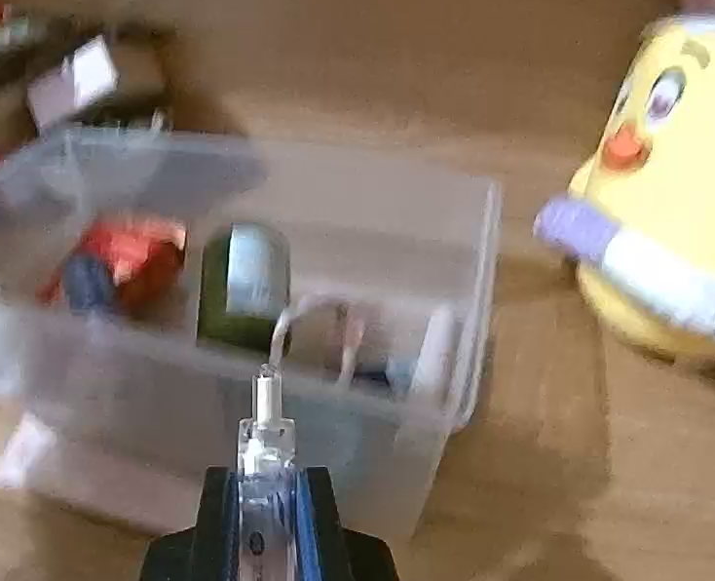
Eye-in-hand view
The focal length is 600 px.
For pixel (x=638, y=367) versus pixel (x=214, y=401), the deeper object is pixel (x=638, y=367).
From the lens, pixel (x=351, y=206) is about 31.1 centimetres away.
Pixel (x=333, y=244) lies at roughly 32.7 centimetres from the camera.
